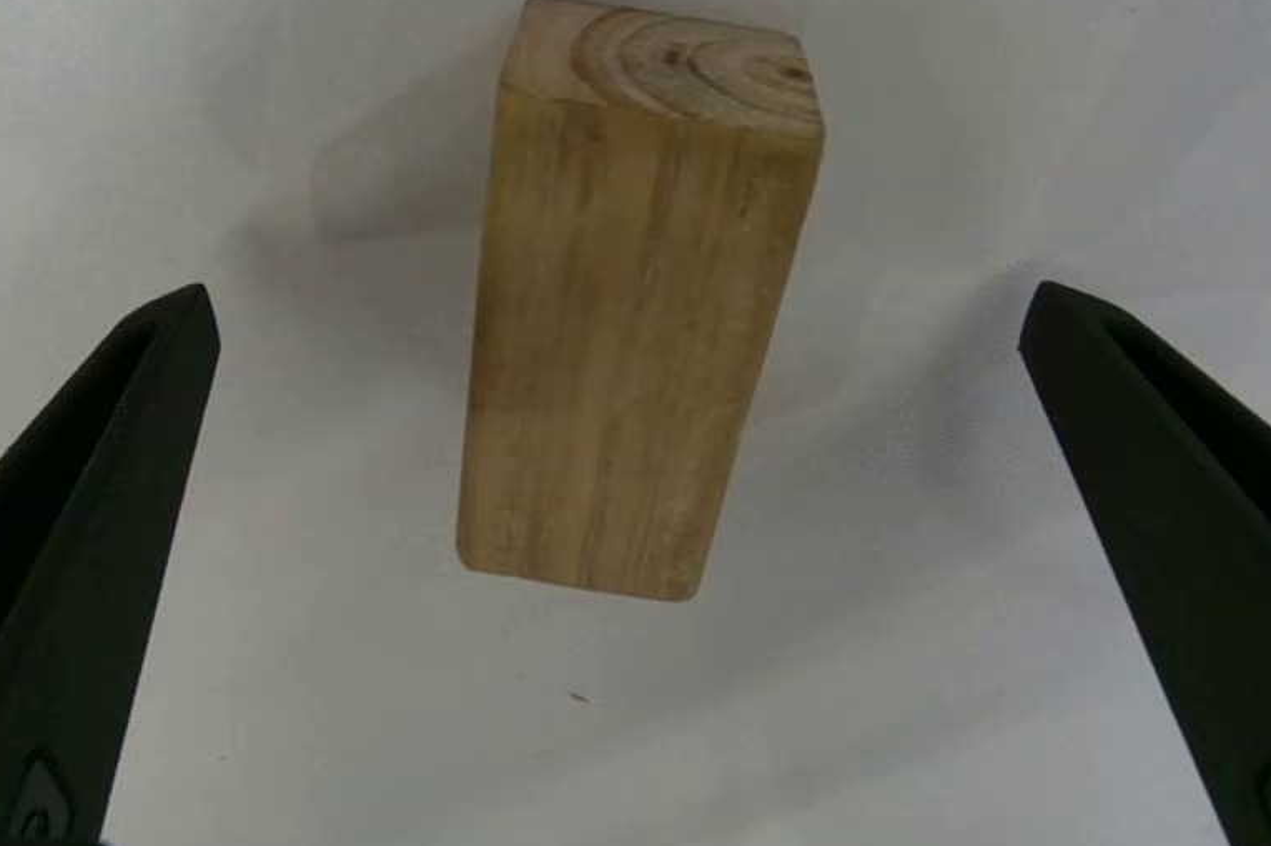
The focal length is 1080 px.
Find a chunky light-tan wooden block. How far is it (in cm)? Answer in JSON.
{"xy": [634, 318], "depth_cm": 10.4}
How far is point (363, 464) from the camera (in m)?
0.157
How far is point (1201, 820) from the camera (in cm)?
18.9
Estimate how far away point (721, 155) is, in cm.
9.3
